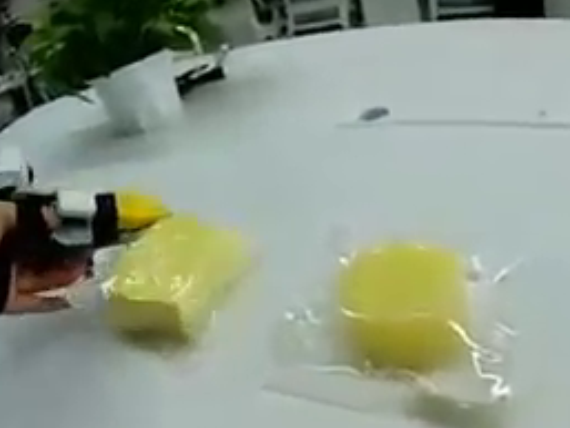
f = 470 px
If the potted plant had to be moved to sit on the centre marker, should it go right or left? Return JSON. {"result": "right"}
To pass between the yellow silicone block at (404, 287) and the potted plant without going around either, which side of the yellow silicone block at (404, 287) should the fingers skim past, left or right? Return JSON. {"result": "left"}
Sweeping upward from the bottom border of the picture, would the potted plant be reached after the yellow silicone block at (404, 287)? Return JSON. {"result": "yes"}
